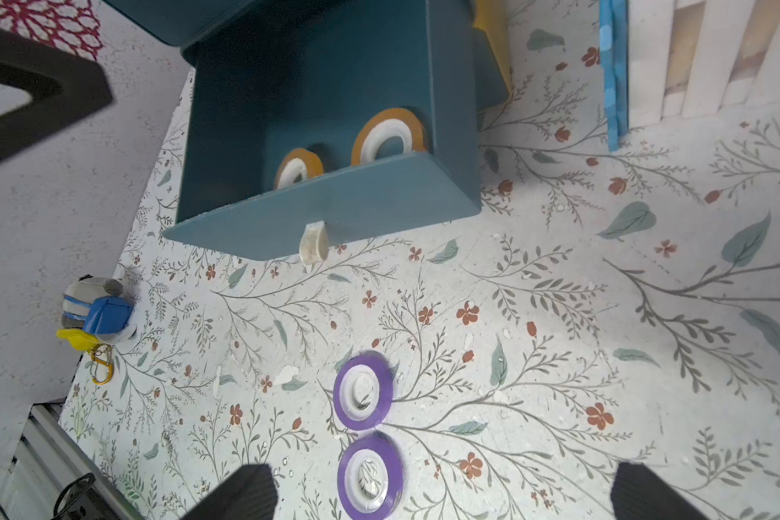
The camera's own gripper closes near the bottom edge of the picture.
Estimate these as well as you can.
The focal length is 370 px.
- hand-frame displacement to the crib at pixel x=719, y=39 (centimetres; positive means right and up and forward): (14, 10, 15)
